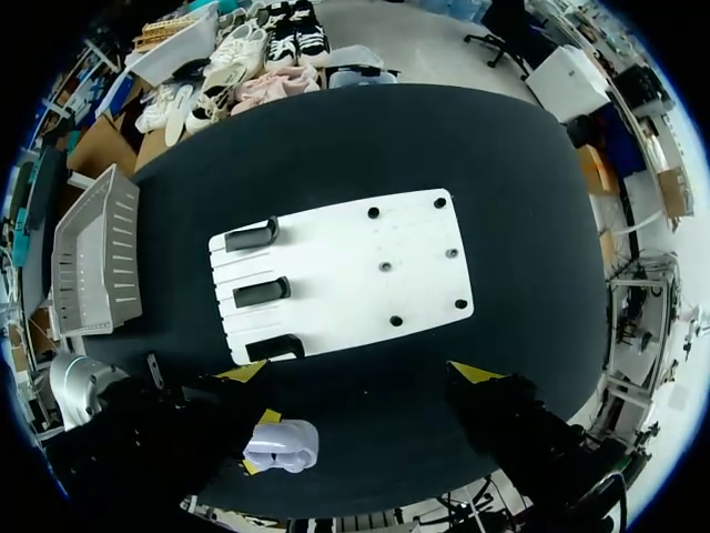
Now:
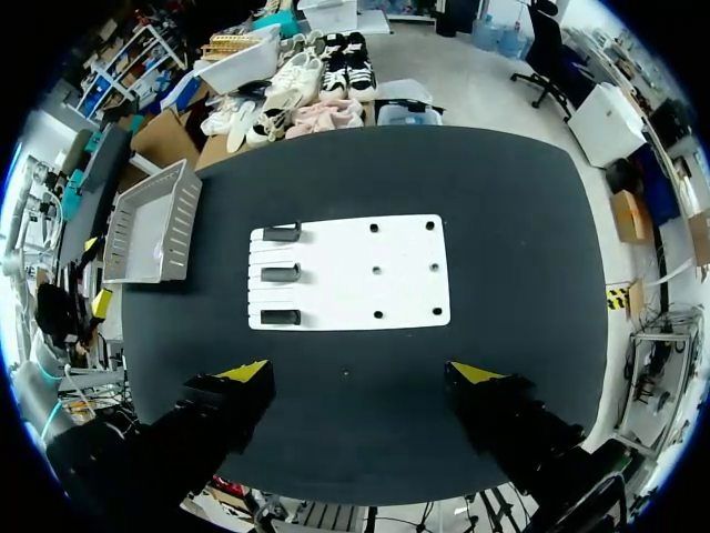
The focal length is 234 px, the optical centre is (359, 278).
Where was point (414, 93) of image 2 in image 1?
[364, 59]
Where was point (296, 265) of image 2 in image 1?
[281, 279]
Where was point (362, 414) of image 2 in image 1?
[391, 429]
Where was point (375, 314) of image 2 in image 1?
[392, 321]
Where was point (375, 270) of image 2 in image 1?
[383, 267]
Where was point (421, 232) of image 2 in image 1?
[430, 212]
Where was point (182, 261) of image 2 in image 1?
[133, 294]
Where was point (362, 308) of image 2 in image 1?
[374, 316]
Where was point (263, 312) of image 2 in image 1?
[249, 347]
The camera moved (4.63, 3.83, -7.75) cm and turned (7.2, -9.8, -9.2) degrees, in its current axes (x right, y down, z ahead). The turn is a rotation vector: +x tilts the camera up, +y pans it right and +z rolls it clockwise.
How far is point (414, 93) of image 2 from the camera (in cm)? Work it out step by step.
In image 1: (364, 59)
Lens distortion: too large to triangulate
Estimated depth ≈ 118.8 cm
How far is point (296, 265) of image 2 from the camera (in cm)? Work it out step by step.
In image 1: (281, 279)
Lens distortion: small
With the camera's turn undone = (281, 279) rotated by (-7.2, 9.8, 9.2) degrees = (322, 299)
Disparity in y = 299 - 265 = 34 px
Pixels from centre = 299 - 278 = 21 px
Depth = (focal length * move down - pixels from centre * move ahead) / disparity = (234 * 3.83 - 21 * (-7.75)) / 34 = (896.22 - (-162.75)) / 34 = 1058.97 / 34 = 31.1 cm
